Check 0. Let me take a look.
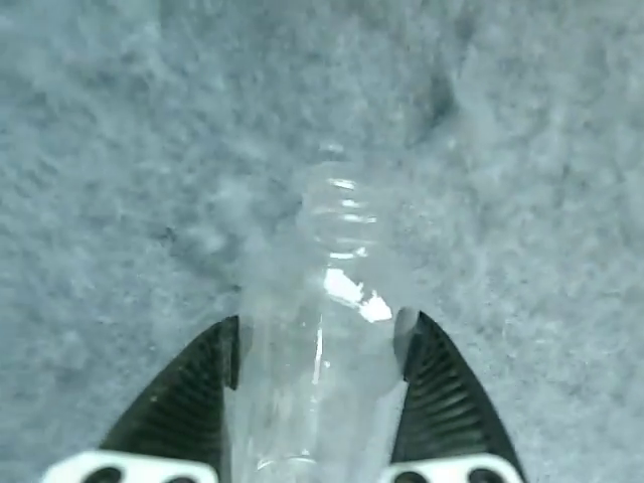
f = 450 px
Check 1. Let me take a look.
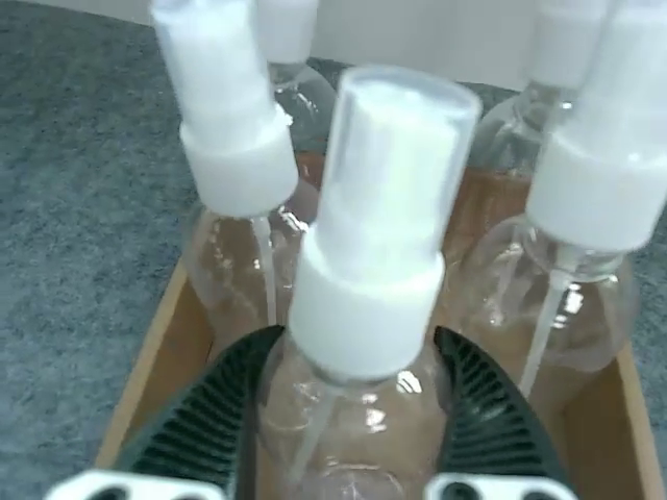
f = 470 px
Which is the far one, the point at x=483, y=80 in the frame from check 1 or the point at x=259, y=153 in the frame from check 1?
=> point at x=483, y=80 in the frame from check 1
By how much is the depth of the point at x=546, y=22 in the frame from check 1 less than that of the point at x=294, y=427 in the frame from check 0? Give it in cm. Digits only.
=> 2
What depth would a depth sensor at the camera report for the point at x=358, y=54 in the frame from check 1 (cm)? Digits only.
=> 32
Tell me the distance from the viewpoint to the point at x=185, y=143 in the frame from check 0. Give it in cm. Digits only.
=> 14
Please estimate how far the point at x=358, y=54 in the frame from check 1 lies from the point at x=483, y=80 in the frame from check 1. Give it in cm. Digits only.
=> 8
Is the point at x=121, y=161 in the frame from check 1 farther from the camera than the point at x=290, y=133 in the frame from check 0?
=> yes
